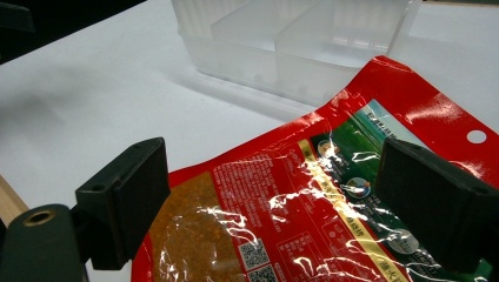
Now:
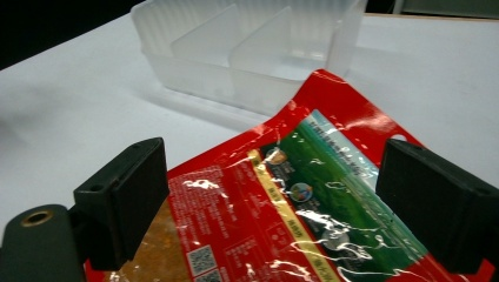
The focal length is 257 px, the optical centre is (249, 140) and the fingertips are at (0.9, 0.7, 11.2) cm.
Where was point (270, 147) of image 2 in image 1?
[321, 138]
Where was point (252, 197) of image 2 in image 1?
[304, 190]
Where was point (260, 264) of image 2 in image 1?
[318, 263]
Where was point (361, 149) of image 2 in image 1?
[428, 144]
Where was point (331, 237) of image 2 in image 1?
[394, 237]
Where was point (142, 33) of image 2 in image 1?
[179, 13]
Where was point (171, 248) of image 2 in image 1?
[221, 239]
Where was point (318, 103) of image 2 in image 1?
[377, 93]
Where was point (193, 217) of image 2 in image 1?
[242, 208]
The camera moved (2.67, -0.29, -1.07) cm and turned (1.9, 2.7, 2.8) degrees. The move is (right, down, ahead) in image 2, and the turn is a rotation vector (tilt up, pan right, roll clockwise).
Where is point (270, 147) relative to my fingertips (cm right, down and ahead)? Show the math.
In image 1: (321, 138)
Lens distortion: small
Without the rotation = (321, 138) rotated by (-1.9, -2.7, -2.8) degrees = (308, 143)
Shift in x = 308 - 270 = 38 px
Pixels from centre = 308 - 249 = 59 px
Depth = (focal length · move right - pixels from centre · move ahead) / shift = (257 · 2.67 - 59 · (-1.07)) / 38 = (686.19 - (-63.13)) / 38 = 749.32 / 38 = 19.7 cm
Right of the camera = (x - centre x) · depth / focal length = (270 - 249) · 19.7 / 257 = 1.6 cm
Down from the camera = (y - centre y) · depth / focal length = (147 - 140) · 19.7 / 257 = 0.5 cm
From the fingertips = (right, down, depth) - fingertips = (1.6, 0.5, 19.7) - (0.9, 0.7, 11.2) = (0.7, -0.2, 8.5) cm
Is that point where the fingertips would close? no
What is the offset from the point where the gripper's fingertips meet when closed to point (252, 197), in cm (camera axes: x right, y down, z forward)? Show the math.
In image 1: (304, 190)
Lens distortion: small
Without the rotation = (304, 190) rotated by (-1.9, -2.7, -2.8) degrees = (294, 196)
Shift in x = 294 - 252 = 42 px
Pixels from centre = 294 - 249 = 45 px
Depth = (focal length · move right - pixels from centre · move ahead) / shift = (257 · 2.67 - 45 · (-1.07)) / 42 = (686.19 - (-48.15)) / 42 = 734.34 / 42 = 17.5 cm
Right of the camera = (x - centre x) · depth / focal length = (252 - 249) · 17.5 / 257 = 0.2 cm
Down from the camera = (y - centre y) · depth / focal length = (197 - 140) · 17.5 / 257 = 3.9 cm
From the fingertips = (right, down, depth) - fingertips = (0.2, 3.9, 17.5) - (0.9, 0.7, 11.2) = (-0.7, 3.2, 6.3) cm
Is that point where the fingertips would close? no
